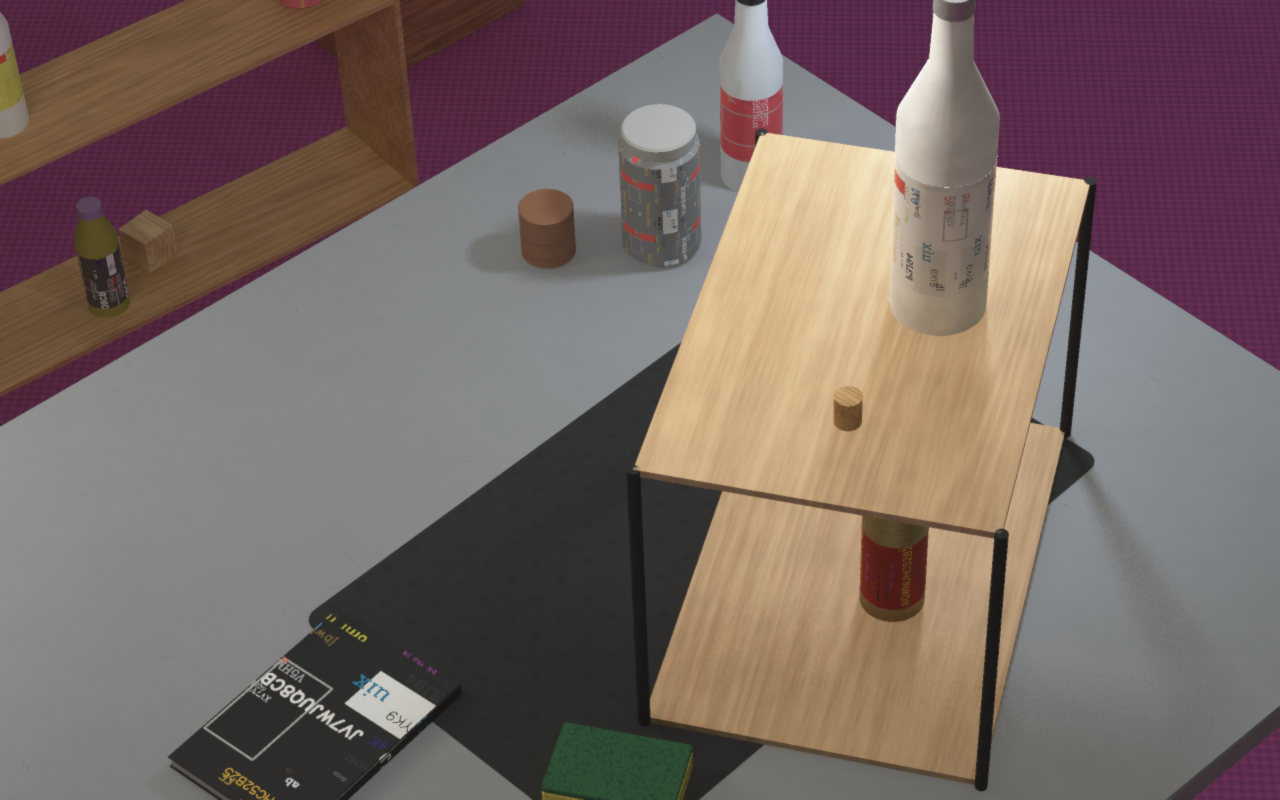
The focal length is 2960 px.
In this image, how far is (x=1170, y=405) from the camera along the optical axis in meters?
2.640

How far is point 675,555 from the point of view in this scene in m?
2.526

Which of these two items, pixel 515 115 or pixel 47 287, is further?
pixel 515 115

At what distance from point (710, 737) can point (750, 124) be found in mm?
682

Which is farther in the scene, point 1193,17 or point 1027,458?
point 1193,17

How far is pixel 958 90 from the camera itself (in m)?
2.141

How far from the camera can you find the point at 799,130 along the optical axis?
2932 mm

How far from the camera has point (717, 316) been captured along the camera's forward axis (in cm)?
231.0

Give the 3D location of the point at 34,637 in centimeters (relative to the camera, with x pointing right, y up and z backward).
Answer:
(-50.8, -19.9, -248.2)

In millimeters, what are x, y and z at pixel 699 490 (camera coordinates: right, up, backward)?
(52, -79, -2580)

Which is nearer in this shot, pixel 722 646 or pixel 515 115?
pixel 722 646

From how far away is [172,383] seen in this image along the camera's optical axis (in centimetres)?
269.8

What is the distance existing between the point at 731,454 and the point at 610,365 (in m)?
0.511

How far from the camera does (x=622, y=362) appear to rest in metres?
2.700

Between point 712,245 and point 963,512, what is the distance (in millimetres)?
719

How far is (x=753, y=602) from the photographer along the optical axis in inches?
97.49

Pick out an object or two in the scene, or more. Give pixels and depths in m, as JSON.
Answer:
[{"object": "jar", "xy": [660, 185], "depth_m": 2.716}]

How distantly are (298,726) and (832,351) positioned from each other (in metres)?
0.531
